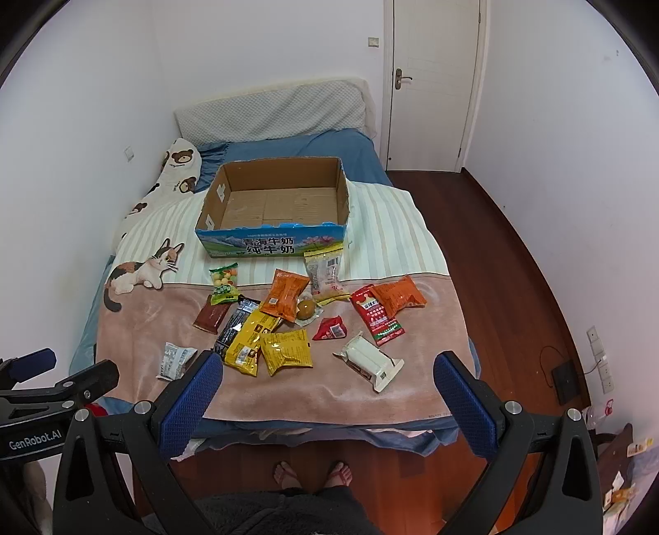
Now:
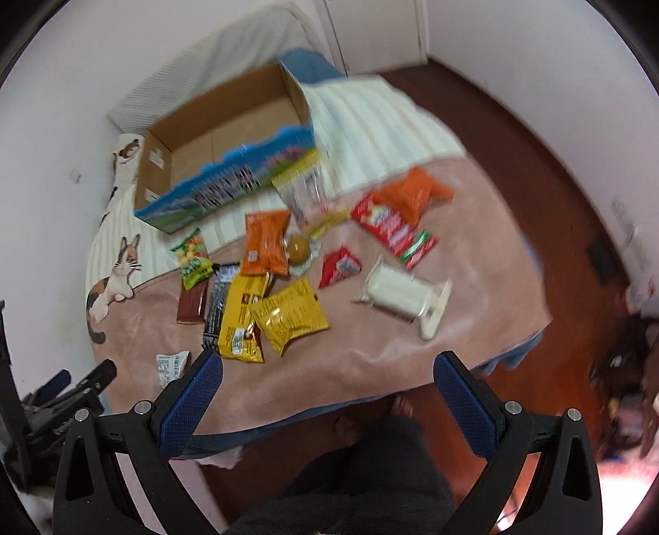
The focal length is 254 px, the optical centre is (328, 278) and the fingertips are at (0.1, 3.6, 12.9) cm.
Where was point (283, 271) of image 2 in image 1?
[291, 319]
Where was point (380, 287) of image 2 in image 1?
[355, 351]
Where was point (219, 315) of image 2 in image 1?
[234, 332]
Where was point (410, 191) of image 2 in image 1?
[396, 293]
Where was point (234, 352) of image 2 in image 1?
[237, 362]
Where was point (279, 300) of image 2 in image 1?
[282, 337]
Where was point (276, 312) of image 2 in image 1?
[276, 345]
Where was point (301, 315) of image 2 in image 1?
[296, 352]
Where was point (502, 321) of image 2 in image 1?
[434, 395]
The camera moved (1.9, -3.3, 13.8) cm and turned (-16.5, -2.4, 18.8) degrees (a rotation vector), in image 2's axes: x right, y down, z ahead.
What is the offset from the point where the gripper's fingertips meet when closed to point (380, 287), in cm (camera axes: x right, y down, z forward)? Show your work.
In image 1: (355, 351)
Lens distortion: too large to triangulate
Estimated depth: about 29.4 cm
Right of the camera = (x - centre x) * depth / focal length = (380 - 328) * 29.4 / 254 = 6.0 cm
Down from the camera = (y - centre y) * depth / focal length = (287 - 278) * 29.4 / 254 = 1.0 cm
Offset = (right, down, depth) - fingertips = (6.0, 1.0, 29.4) - (0.1, 3.6, 12.9) = (5.9, -2.6, 16.5) cm
If I closed now, would that point be between the fingertips? no
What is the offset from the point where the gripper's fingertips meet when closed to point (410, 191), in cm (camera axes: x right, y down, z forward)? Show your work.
In image 1: (396, 293)
Lens distortion: too large to triangulate
Estimated depth: about 31.8 cm
Right of the camera: about 11.1 cm
Down from the camera: about -11.8 cm
Offset = (right, down, depth) - fingertips = (11.1, -11.8, 31.8) - (0.1, 3.6, 12.9) = (11.0, -15.4, 18.9) cm
If I closed now, would that point be between the fingertips? no
